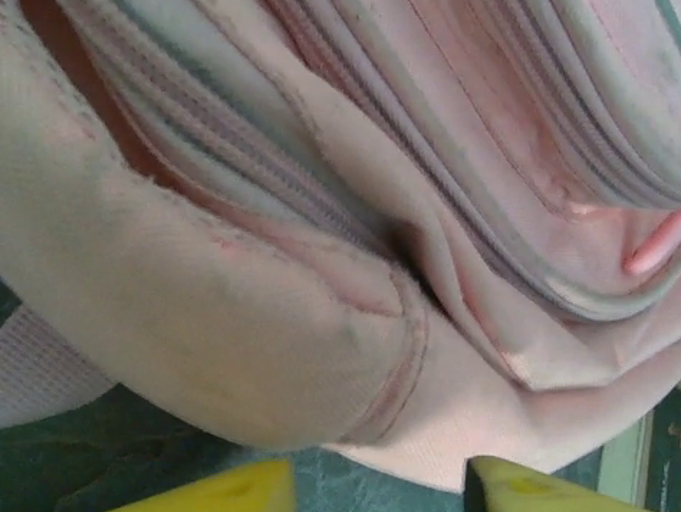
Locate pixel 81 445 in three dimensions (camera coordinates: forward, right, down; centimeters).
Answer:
(13.0, -5.9, 4.3)

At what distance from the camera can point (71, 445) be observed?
5.08 inches

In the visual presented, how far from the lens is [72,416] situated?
0.130m

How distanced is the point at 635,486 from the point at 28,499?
0.225 m

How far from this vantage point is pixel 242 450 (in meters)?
0.151

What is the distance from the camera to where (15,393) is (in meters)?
0.117

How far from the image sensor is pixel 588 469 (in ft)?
0.775

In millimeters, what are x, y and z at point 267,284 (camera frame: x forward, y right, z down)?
(93, -12, 5)

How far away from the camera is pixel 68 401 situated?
0.125 metres

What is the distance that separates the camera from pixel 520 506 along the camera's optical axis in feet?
0.230

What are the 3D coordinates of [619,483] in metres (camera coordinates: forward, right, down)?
(0.233, 0.121, 0.099)

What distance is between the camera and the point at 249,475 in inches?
3.34

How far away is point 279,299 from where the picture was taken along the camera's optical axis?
0.307 ft
